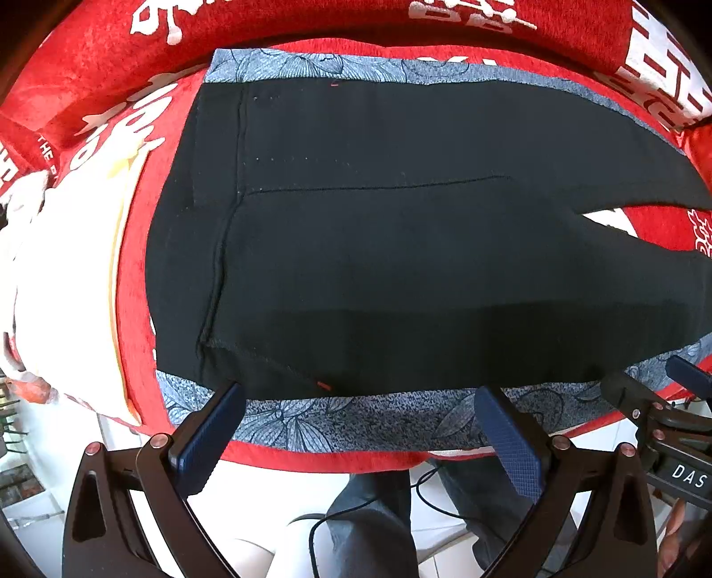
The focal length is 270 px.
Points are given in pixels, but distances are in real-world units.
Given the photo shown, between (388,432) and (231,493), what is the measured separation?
0.87m

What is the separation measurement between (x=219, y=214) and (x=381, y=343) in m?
0.15

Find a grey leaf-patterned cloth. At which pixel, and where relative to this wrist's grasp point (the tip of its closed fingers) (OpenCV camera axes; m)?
[356,422], offset (-0.001, 0.047, 0.043)

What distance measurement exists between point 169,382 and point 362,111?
0.918 ft

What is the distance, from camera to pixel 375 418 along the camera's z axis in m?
0.17

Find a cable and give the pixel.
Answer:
[320,524]

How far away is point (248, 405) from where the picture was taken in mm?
164

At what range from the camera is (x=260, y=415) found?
0.17 metres

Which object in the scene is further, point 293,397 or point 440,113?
point 440,113

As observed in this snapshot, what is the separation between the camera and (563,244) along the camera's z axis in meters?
0.17

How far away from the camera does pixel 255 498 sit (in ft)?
2.22

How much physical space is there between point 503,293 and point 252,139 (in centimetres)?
23.2

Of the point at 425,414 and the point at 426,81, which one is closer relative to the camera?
the point at 425,414

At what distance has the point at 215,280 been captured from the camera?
6.53 inches

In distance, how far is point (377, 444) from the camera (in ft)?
0.58

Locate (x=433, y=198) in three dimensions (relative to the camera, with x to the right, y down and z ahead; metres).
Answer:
(0.055, -0.076, 0.184)

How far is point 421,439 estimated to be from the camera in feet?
0.59

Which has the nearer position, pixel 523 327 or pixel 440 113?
pixel 523 327

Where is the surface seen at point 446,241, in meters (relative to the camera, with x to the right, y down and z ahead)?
(0.061, -0.042, 0.178)
